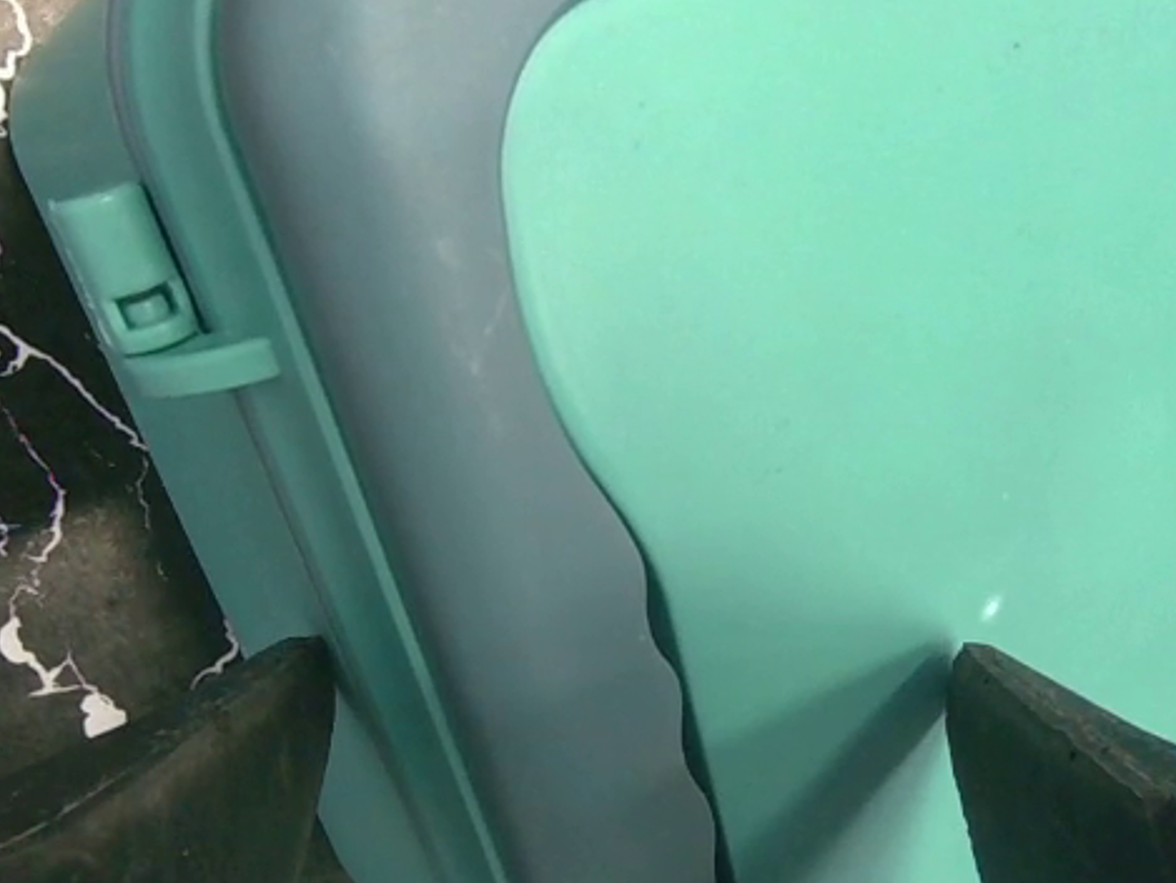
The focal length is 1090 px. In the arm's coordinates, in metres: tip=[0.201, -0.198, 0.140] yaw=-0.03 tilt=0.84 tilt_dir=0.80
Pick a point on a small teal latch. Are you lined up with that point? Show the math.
Small teal latch: at (181, 359)
Where the gripper would land if it went straight down: (635, 661)
Error right in the picture ~ -0.055 m
Error up in the picture ~ 0.046 m
Picture right, in the arm's axes = (cos(yaw), sin(yaw)) = (cos(-0.03), sin(-0.03)) = (1.000, -0.030)
Picture up, in the arm's axes = (-sin(yaw), cos(yaw)) = (0.030, 1.000)
Move = error right * picture right + error up * picture up = -0.055 * (1.000, -0.030) + 0.046 * (0.030, 1.000) = (-0.054, 0.048) m
Goal = tip + move = (0.201, -0.198) + (-0.054, 0.048) = (0.147, -0.150) m
Length of the move = sqrt((-0.054)**2 + 0.048**2) = 0.072 m
Lined up (within 0.02 m)? 0.072 >= 0.02, so no
